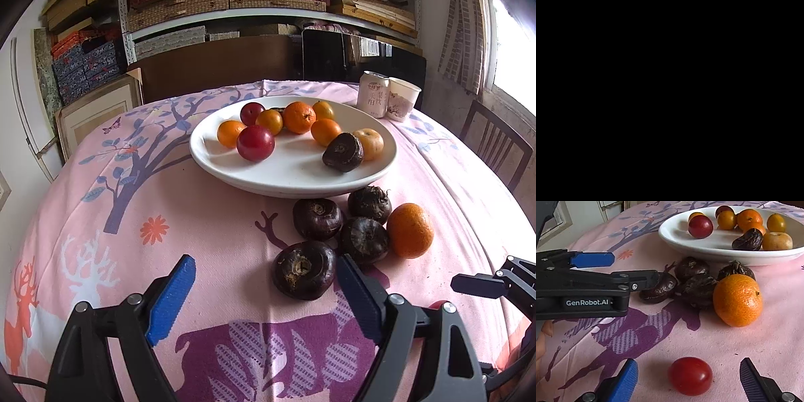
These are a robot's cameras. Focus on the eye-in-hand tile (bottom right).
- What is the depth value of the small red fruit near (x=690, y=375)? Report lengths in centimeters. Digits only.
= 11.6
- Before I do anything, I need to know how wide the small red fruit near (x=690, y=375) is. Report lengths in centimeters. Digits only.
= 3.1
